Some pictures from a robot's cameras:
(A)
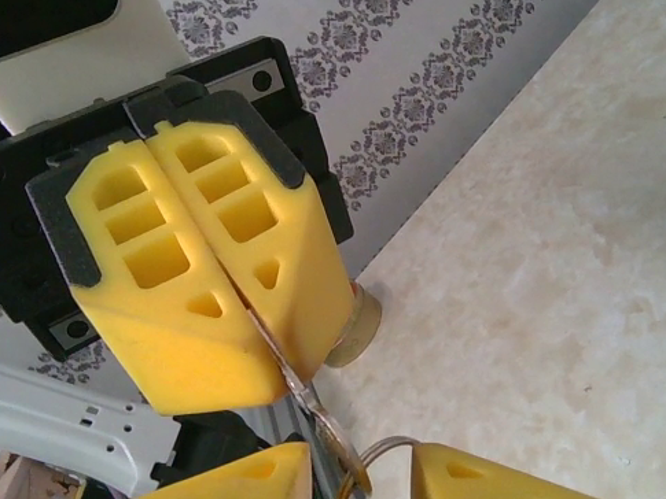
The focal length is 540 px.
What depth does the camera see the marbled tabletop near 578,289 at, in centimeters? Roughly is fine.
42 cm.
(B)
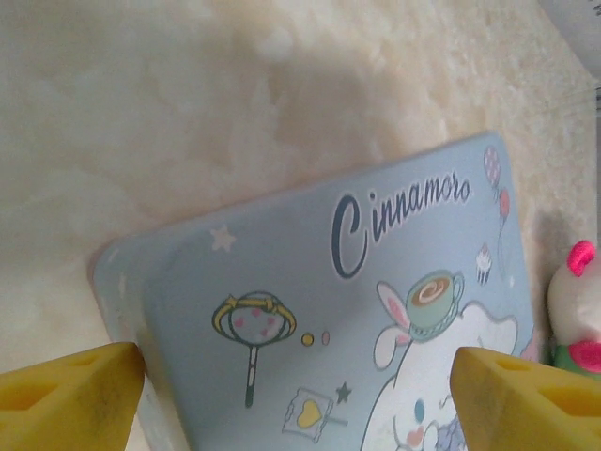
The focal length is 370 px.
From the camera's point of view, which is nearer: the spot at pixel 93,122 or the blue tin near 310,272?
The blue tin near 310,272.
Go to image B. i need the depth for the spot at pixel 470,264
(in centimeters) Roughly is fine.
14 cm.
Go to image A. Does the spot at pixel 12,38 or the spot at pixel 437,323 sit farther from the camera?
The spot at pixel 437,323.
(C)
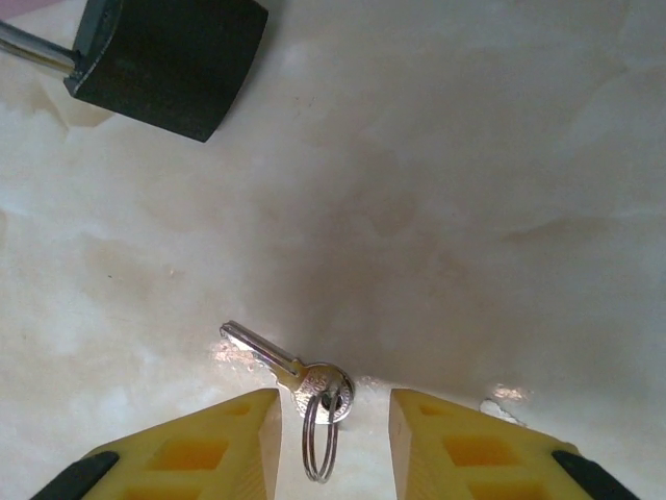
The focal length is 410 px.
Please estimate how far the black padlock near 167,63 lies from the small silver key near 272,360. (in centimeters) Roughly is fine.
7 cm.
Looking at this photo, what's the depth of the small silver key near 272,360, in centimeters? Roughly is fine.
11 cm.
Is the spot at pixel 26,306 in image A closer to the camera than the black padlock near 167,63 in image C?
No.
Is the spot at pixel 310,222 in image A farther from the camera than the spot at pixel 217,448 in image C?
Yes.
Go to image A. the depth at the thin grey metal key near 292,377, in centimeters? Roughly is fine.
10 cm.
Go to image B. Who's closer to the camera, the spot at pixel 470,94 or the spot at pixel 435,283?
The spot at pixel 435,283.
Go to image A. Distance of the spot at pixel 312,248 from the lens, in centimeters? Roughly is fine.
11 cm.
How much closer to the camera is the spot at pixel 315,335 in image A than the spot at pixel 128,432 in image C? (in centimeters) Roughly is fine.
2 cm.
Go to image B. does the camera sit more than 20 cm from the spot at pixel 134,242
No.
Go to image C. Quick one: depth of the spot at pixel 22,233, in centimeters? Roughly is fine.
12 cm.
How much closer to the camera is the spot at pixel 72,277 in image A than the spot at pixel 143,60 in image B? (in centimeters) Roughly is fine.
4 cm.
